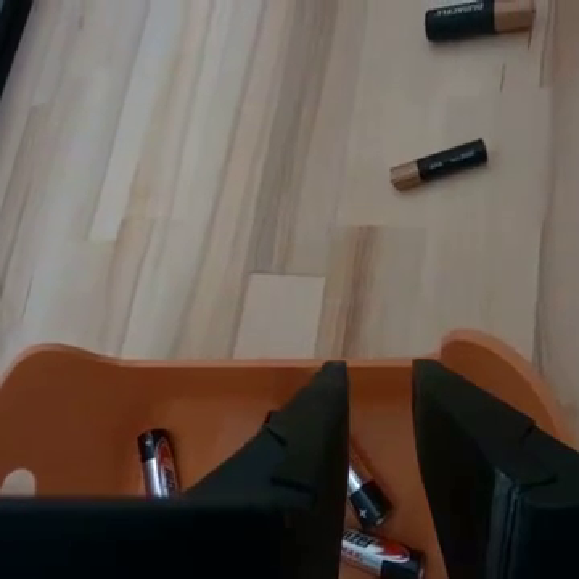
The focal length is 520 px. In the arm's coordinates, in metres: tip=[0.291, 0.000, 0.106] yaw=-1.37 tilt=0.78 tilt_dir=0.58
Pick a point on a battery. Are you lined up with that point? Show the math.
Battery: pixel (373, 554)
Spot straight below the gripper: (447, 433)
Offset right in the image ≈ -0.029 m
Offset up in the image ≈ -0.043 m
Image right, in the arm's axes = (cos(yaw), sin(yaw)) = (cos(-1.37), sin(-1.37)) = (0.199, -0.980)
Image up, in the arm's axes = (-sin(yaw), cos(yaw)) = (0.980, 0.199)
Move = offset right × image right + offset up × image up = -0.029 × (0.199, -0.980) + (-0.043) × (0.980, 0.199) = (-0.048, 0.020) m
Target = tip + move = (0.291, 0.000) + (-0.048, 0.020) = (0.243, 0.020) m
Distance to move = √((-0.048)² + 0.020²) = 0.052 m
Lined up (within 0.02 m)? 0.052 ≥ 0.02, so no
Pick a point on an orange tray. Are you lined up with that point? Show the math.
Orange tray: pixel (81, 399)
Spot straight below the gripper: (447, 433)
Offset right in the image ≈ -0.143 m
Offset up in the image ≈ 0.015 m
Image right, in the arm's axes = (cos(yaw), sin(yaw)) = (cos(-1.37), sin(-1.37)) = (0.199, -0.980)
Image up, in the arm's axes = (-sin(yaw), cos(yaw)) = (0.980, 0.199)
Move = offset right × image right + offset up × image up = -0.143 × (0.199, -0.980) + 0.015 × (0.980, 0.199) = (-0.014, 0.143) m
Target = tip + move = (0.291, 0.000) + (-0.014, 0.143) = (0.277, 0.143) m
Distance to move = √((-0.014)² + 0.143²) = 0.144 m
Lined up (within 0.02 m)? 0.144 ≥ 0.02, so no
